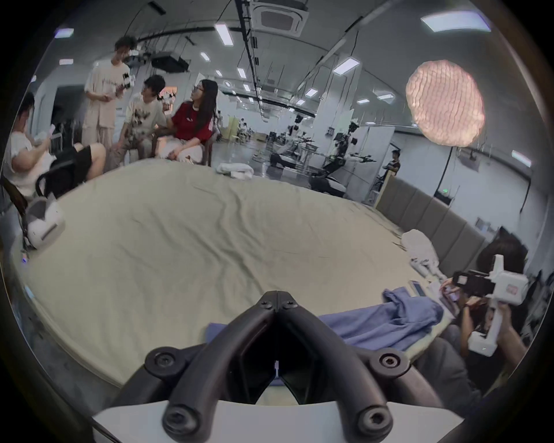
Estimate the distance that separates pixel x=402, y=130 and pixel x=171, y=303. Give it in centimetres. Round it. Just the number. 967
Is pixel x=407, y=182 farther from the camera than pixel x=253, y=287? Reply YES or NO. YES
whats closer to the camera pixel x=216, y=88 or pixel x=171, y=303 pixel x=171, y=303
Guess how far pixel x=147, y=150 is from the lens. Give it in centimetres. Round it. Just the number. 109
